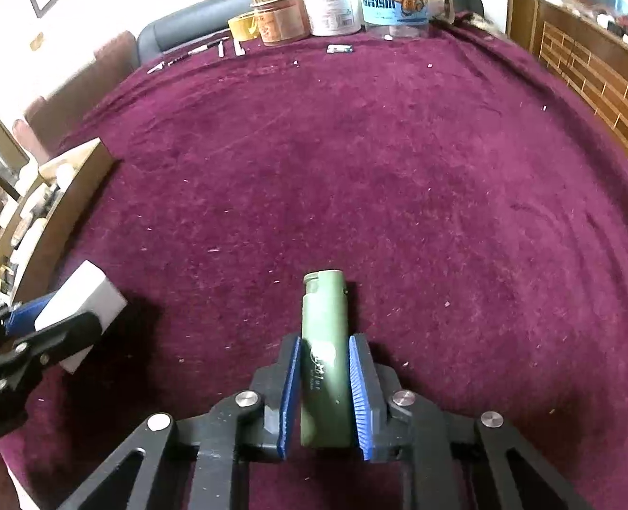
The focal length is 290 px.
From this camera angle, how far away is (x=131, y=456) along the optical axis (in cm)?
4.9

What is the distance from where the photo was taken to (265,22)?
0.345 metres

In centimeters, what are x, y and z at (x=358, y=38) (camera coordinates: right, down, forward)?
(6.0, -31.4, 33.5)

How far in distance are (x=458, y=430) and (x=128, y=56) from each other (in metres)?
2.049

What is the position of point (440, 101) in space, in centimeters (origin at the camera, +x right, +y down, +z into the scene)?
(11.0, -13.7, 21.6)

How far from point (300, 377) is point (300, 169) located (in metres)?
0.136

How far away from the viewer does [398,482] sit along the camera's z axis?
89 millimetres

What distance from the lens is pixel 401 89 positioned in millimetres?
235

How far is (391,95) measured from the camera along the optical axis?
23.0 centimetres

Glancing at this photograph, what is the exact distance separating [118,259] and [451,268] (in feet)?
0.725

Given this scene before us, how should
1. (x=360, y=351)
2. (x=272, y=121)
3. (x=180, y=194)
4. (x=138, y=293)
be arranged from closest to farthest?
1. (x=360, y=351)
2. (x=138, y=293)
3. (x=180, y=194)
4. (x=272, y=121)

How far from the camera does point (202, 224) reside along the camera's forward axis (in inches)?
7.25

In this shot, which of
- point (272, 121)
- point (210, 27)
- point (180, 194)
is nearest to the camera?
point (180, 194)

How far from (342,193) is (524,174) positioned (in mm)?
130

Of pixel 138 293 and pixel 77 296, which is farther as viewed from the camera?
pixel 138 293

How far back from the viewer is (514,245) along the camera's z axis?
0.134 m

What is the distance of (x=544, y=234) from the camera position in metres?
0.133

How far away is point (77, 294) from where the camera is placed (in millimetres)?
115

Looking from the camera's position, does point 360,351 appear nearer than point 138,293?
Yes

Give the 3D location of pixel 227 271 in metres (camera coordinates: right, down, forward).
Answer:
(-0.049, 0.009, 0.160)

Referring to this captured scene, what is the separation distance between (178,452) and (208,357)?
76 millimetres

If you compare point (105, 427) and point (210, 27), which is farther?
point (210, 27)

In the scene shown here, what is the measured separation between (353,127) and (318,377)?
0.181m
